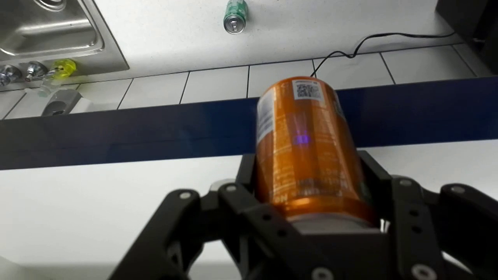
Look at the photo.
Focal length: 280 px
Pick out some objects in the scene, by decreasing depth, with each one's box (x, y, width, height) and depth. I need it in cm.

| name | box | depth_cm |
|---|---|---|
| stainless steel sink | [0, 0, 129, 76] | 96.5 |
| metal faucet knob | [0, 65, 22, 21] | 95.2 |
| metal faucet knob | [25, 61, 23, 21] | 94.0 |
| yellow dish soap bottle | [38, 59, 39, 38] | 89.2 |

